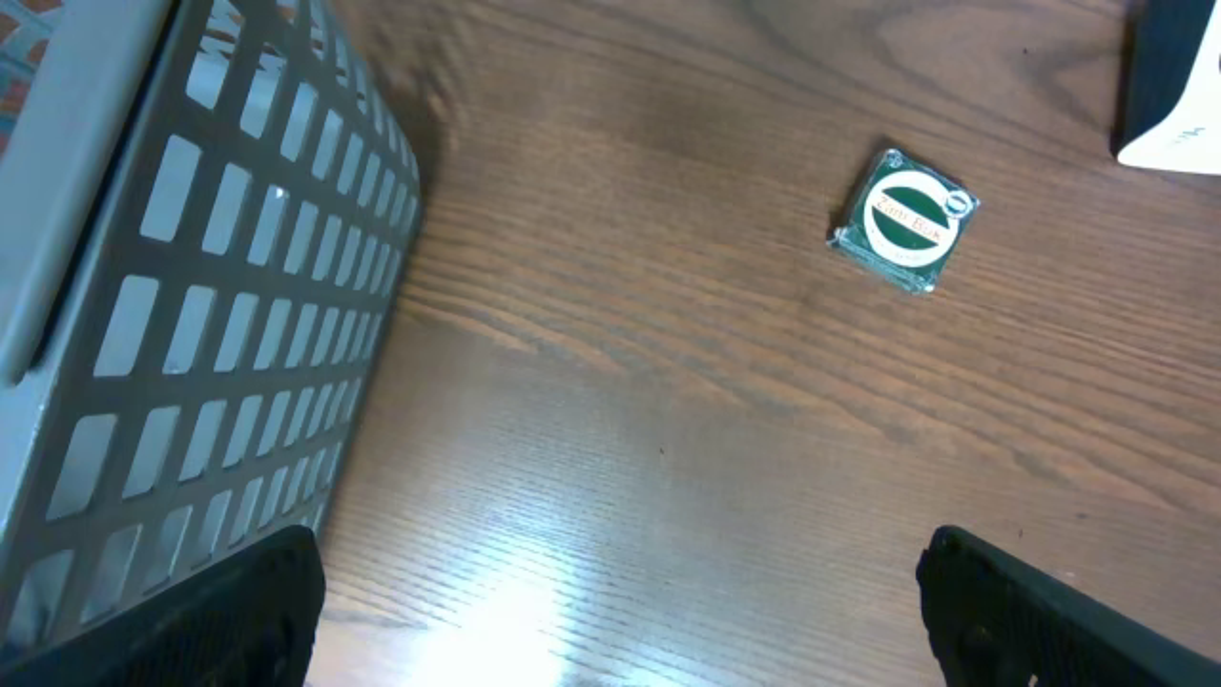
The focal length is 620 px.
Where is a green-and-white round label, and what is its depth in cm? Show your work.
Pixel: (912, 208)
Endpoints: (867, 197), (954, 240)
Size in pixels = sqrt((954 - 867)^2 + (240 - 197)^2) = 97 px
Real size ≈ 5.6 cm
Distance from the camera = focal length * real size / size in pixels = 620 * 5.6 / 97 = 35.8 cm
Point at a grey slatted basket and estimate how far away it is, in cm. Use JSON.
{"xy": [218, 268], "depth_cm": 18.5}
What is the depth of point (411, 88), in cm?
39.2
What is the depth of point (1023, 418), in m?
0.376
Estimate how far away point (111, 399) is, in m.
0.155
